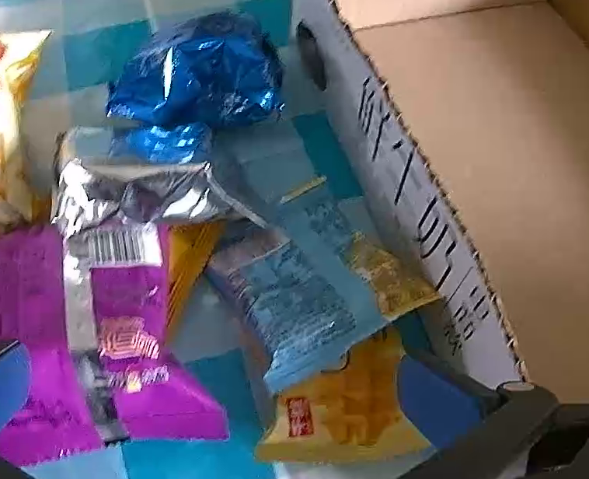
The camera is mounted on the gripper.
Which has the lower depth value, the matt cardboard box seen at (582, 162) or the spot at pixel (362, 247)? spot at pixel (362, 247)
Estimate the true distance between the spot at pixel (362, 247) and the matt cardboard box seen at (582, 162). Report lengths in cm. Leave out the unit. 14.4
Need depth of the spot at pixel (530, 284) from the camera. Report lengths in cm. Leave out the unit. 24.3
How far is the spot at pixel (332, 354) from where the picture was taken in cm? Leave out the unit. 20.2
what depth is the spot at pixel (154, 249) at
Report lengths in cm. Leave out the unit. 21.5
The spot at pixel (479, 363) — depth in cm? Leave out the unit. 19.2
